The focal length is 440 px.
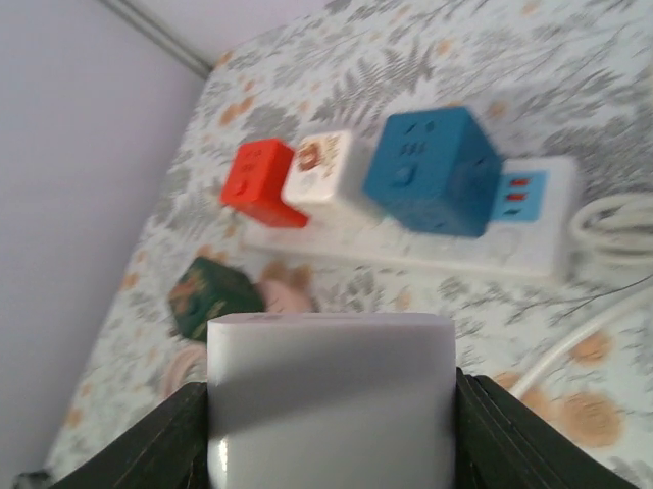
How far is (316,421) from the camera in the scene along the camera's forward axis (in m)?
0.08

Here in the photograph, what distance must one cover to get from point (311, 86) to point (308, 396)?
507 mm

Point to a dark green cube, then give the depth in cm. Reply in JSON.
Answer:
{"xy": [211, 293], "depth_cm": 34.8}

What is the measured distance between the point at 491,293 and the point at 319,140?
0.16 m

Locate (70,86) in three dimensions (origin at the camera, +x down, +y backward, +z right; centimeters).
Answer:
(-24.2, -66.7, -39.0)

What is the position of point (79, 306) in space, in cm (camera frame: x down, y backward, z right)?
(9.6, -68.1, -38.6)

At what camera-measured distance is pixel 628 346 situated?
0.23 meters

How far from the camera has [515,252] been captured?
0.846ft

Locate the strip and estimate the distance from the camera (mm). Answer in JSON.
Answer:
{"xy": [466, 255], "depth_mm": 279}

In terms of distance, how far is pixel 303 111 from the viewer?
20.76 inches

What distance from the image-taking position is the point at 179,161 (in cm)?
71.5

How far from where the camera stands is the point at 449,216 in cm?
25.7

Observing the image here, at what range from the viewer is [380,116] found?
0.43m

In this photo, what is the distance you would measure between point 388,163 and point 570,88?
15.5 centimetres

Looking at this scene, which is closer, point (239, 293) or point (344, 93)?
point (239, 293)

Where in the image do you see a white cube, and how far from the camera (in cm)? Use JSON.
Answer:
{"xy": [329, 173], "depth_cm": 30.5}

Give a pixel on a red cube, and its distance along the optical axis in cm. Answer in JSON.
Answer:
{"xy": [257, 183], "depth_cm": 36.0}

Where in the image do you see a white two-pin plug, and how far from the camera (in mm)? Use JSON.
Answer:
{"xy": [332, 397], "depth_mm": 84}

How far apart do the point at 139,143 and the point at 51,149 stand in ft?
0.44

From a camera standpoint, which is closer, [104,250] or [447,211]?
[447,211]

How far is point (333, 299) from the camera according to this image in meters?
0.38

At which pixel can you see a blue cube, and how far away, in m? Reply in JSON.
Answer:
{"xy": [431, 168], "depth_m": 0.247}

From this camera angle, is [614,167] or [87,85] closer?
[614,167]
